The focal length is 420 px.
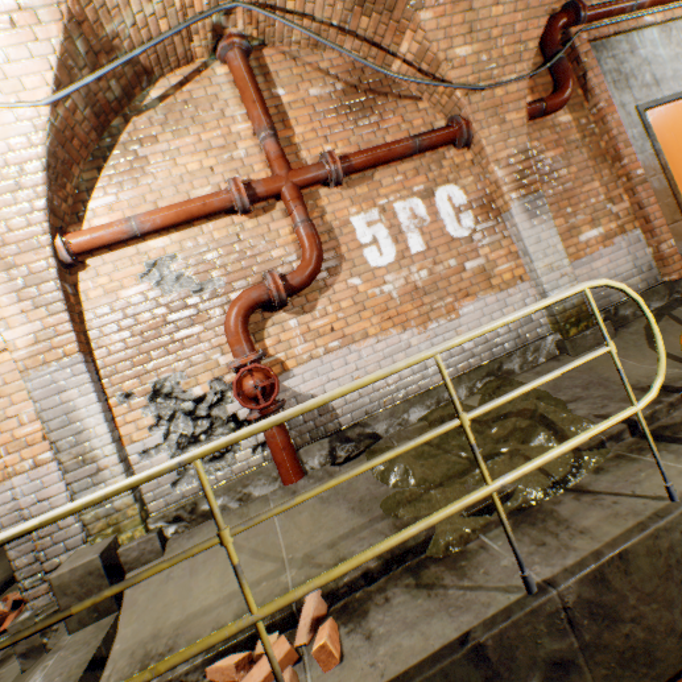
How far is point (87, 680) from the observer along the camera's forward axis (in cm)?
267

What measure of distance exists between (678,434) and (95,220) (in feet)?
17.0

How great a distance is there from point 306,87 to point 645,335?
15.1ft

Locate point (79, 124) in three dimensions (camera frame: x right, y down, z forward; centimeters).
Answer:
(-229, -191, 367)

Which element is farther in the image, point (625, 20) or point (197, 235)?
point (625, 20)

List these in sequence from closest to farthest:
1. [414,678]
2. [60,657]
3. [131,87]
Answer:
[414,678]
[60,657]
[131,87]

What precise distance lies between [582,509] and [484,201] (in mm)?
3433

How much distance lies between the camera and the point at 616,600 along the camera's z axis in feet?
7.14

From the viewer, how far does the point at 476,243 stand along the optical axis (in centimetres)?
472

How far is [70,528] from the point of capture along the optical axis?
12.2 feet

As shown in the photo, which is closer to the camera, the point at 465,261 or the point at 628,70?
the point at 465,261

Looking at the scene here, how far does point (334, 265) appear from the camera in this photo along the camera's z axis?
4.40 meters

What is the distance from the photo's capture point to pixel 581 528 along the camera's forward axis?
8.12 ft

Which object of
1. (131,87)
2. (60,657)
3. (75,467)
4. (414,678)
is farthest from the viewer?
(131,87)

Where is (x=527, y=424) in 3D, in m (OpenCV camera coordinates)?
(1.54, 0.68, 3.49)

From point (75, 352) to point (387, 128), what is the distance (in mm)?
3856

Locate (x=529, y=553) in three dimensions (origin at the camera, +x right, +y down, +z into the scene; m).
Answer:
(1.08, 1.20, 2.45)

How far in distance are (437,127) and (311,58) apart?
62.5 inches

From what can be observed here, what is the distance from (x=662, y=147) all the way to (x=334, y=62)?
4.36m

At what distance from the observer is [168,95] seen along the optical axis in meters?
4.19

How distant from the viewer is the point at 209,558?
353cm

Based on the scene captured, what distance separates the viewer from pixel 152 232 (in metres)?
3.98

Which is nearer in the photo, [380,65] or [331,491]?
[331,491]
